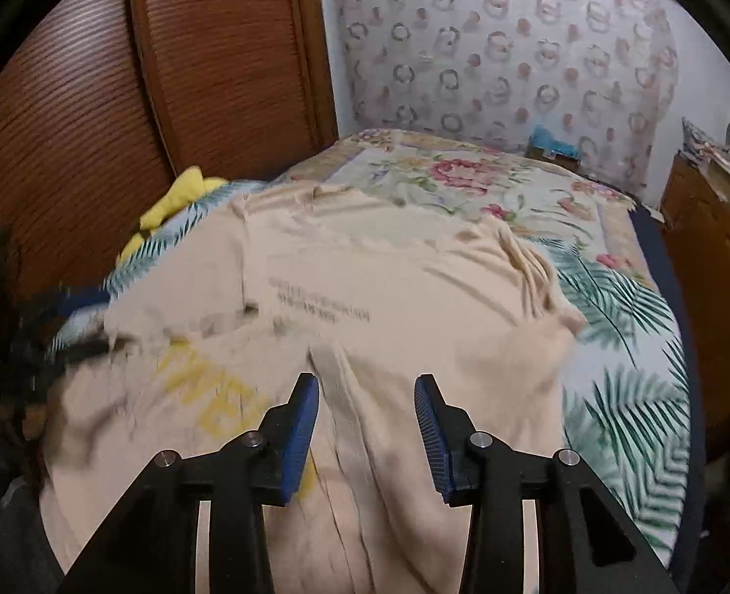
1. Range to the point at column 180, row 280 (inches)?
10.5 inches
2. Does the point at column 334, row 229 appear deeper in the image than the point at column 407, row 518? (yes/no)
Yes
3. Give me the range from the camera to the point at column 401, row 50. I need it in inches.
59.9 inches
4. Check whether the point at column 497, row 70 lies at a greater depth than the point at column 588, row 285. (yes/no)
Yes
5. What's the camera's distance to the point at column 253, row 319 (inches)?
8.9 inches
